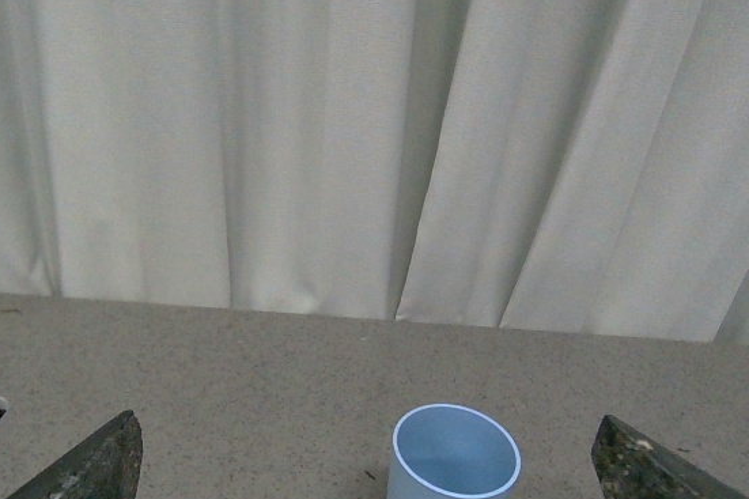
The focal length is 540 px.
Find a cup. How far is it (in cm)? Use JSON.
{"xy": [454, 469], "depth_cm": 39.1}
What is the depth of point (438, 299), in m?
0.636
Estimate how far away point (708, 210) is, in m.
0.565
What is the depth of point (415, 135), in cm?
55.1
